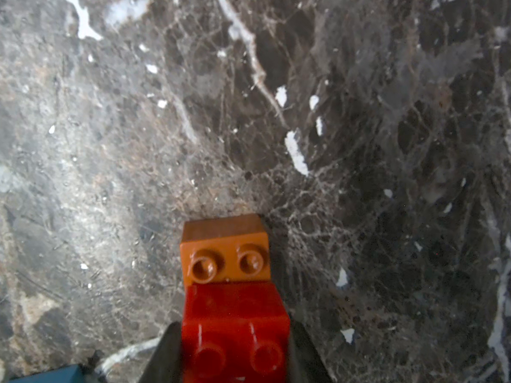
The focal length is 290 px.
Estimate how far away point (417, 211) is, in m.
0.127
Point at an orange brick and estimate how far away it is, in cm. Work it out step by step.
Position in the image: (223, 246)
Opposite edges: (180, 252), (268, 246)
Size in pixels = sqrt((268 - 180)**2 + (252 - 246)**2) = 88 px
Physical size ~ 3.1 cm
Distance from the camera = focal length * physical size / size in pixels = 290 * 3.1 / 88 = 10.2 cm
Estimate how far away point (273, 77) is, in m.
0.110
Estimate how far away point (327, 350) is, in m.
0.138
